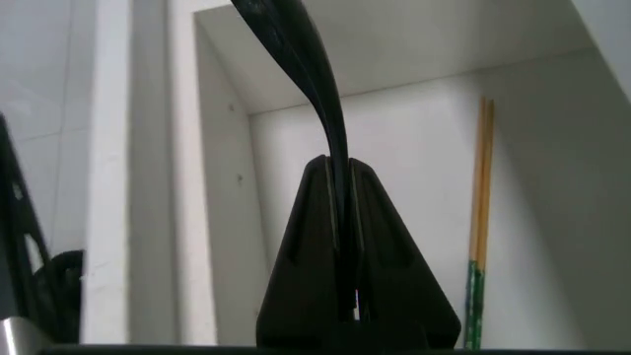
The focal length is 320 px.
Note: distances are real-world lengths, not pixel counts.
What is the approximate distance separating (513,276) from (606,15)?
0.223 m

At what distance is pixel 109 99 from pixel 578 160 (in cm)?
39.0

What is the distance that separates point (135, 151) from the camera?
15.9 centimetres

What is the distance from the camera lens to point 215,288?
16.3 centimetres

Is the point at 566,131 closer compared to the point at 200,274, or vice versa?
the point at 200,274

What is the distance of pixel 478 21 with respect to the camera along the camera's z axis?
0.262 metres

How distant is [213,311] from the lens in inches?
6.18

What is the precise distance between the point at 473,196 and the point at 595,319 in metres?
0.133

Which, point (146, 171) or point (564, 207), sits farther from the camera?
point (564, 207)

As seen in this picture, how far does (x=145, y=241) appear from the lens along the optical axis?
0.149 m

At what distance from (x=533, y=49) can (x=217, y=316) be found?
1.165ft

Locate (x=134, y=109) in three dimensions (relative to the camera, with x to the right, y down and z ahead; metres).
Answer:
(-0.093, -0.035, 0.166)

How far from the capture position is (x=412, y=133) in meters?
0.330

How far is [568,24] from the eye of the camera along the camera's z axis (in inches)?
11.02

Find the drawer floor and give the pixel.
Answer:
[394, 147]

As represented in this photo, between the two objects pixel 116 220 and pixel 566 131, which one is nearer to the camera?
pixel 116 220

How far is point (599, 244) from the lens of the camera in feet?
0.930

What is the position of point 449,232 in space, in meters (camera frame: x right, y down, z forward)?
(0.126, 0.051, 0.301)

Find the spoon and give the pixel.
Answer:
[296,59]
